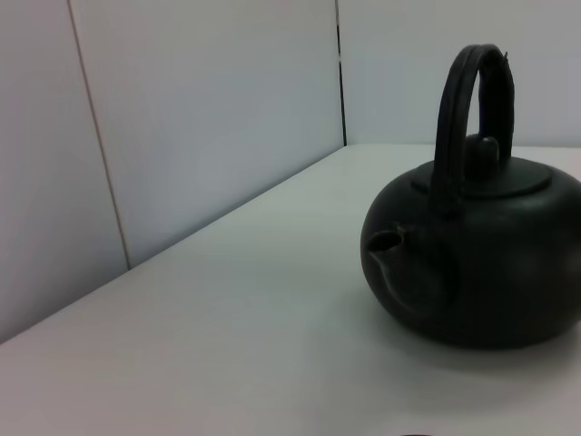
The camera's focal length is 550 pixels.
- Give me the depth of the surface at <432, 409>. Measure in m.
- 0.272 m
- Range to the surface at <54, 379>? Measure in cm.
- 33.5 cm
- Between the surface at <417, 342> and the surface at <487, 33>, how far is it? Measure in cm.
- 48.8 cm
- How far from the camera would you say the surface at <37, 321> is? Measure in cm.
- 41.3 cm
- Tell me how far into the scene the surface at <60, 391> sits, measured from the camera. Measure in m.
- 0.323 m
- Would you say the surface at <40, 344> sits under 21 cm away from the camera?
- No
